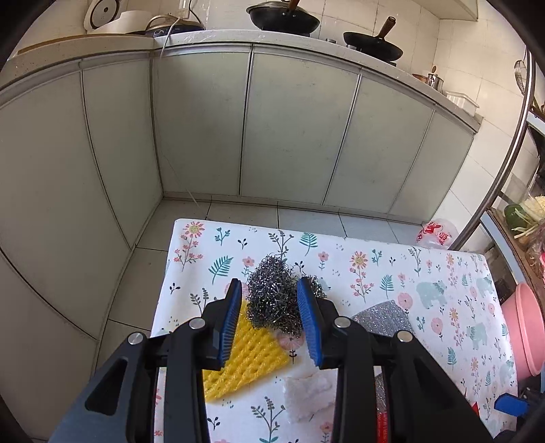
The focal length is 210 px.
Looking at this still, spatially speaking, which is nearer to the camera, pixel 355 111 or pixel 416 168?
pixel 355 111

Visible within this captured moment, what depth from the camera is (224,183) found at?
2.944ft

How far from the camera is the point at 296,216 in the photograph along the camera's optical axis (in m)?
1.005

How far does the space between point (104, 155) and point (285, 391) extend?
2.164 feet

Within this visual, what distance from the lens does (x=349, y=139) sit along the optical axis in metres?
0.747

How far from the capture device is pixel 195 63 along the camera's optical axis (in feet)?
1.705

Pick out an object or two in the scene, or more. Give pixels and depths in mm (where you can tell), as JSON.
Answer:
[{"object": "steel wool ball", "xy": [272, 296], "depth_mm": 127}, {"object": "pink bucket", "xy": [524, 330]}, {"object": "floral table", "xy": [425, 272], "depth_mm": 216}, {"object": "metal rack", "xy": [515, 149]}, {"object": "yellow foam net", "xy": [248, 357]}]

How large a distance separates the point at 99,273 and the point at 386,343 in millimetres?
687

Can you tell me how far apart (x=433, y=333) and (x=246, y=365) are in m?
0.201

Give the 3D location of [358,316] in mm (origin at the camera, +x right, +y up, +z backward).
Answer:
(78, -76, -165)

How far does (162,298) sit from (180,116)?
0.750m

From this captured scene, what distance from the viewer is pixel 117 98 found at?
400 millimetres

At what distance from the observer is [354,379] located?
0.159 ft

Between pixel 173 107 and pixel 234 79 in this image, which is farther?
pixel 173 107

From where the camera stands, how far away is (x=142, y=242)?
29.61 inches

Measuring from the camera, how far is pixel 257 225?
0.927 meters

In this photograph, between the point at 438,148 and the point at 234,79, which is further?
the point at 438,148

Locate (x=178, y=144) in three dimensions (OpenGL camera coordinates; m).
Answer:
(-0.375, 0.356, -0.743)
